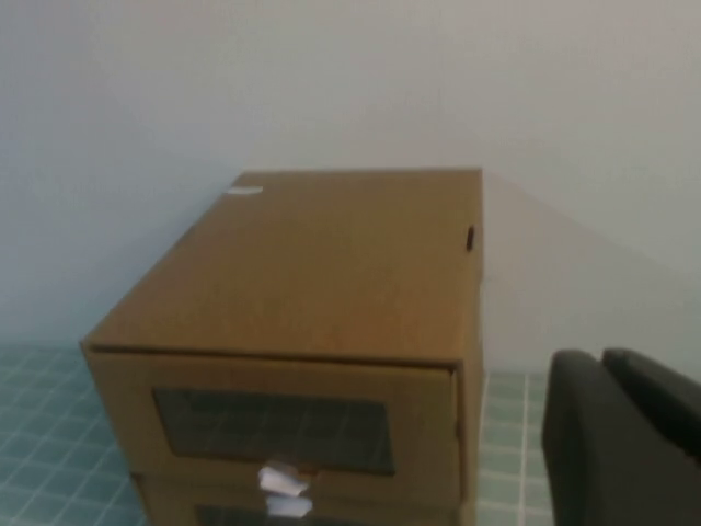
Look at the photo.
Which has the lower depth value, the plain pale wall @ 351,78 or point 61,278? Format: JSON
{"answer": "plain pale wall @ 351,78"}
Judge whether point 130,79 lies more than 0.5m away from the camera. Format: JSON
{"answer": true}
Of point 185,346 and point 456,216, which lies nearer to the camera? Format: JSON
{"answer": "point 185,346"}
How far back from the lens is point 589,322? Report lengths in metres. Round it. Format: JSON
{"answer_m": 0.79}
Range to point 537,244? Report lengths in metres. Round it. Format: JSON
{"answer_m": 0.75}
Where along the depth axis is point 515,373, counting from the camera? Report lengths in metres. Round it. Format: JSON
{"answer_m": 0.85}
